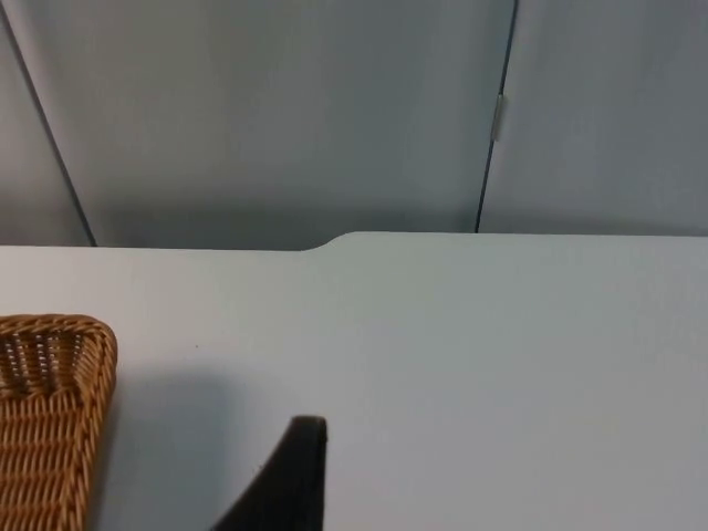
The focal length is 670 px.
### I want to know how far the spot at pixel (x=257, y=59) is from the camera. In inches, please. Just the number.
22.4

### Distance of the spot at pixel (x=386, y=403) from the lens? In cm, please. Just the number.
53.6

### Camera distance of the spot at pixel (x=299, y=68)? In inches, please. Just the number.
22.6

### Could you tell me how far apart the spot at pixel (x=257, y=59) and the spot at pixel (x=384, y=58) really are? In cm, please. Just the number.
10.7

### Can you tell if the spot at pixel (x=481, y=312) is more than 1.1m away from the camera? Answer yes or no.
No

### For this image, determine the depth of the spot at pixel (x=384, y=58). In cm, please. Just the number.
56.6

